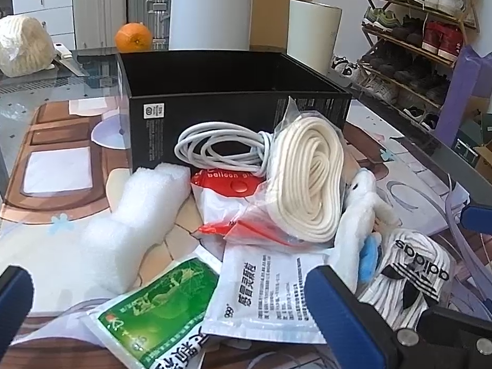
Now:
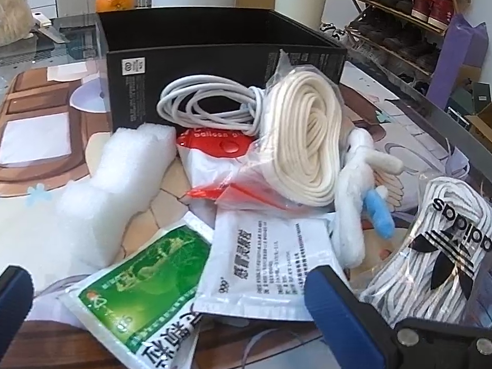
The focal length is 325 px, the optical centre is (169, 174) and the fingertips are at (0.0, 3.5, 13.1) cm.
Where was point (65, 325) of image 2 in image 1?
[84, 342]
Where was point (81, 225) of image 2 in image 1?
[103, 255]
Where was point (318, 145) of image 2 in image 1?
[320, 186]
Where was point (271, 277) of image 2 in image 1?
[271, 305]
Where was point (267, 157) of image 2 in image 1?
[272, 197]
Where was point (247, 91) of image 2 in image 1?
[257, 136]
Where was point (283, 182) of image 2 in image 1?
[286, 220]
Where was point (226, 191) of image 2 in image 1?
[234, 228]
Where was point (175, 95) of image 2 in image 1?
[191, 139]
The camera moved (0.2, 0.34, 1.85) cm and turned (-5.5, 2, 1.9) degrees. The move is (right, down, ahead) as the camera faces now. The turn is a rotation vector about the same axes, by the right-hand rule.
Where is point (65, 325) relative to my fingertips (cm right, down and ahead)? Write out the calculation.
Match in image 1: (84, 342)
Lens distortion: too large to triangulate
Estimated depth ≈ 12.8 cm
Right of the camera ≈ -4.6 cm
Down from the camera ≈ 6.8 cm
Offset = (right, down, depth) - fingertips = (-4.6, 6.8, 12.8) - (0.0, 3.5, 13.1) = (-4.6, 3.3, -0.3) cm
If I closed now, would that point be between the fingertips? no
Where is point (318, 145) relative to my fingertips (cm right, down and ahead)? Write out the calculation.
Match in image 1: (320, 186)
Lens distortion: too large to triangulate
Estimated depth ≈ 17.7 cm
Right of the camera ≈ 8.8 cm
Down from the camera ≈ -1.7 cm
Offset = (right, down, depth) - fingertips = (8.8, -1.7, 17.7) - (0.0, 3.5, 13.1) = (8.8, -5.2, 4.6) cm
If I closed now, would that point be between the fingertips? no
